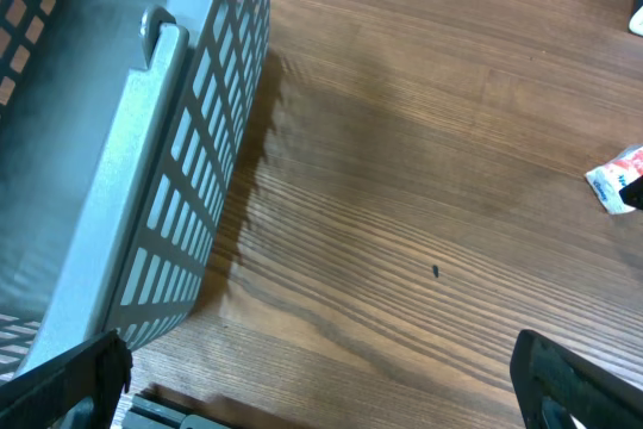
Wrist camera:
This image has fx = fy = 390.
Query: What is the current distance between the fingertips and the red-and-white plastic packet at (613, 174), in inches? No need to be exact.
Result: 17 inches
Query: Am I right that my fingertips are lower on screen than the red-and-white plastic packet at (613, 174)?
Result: yes
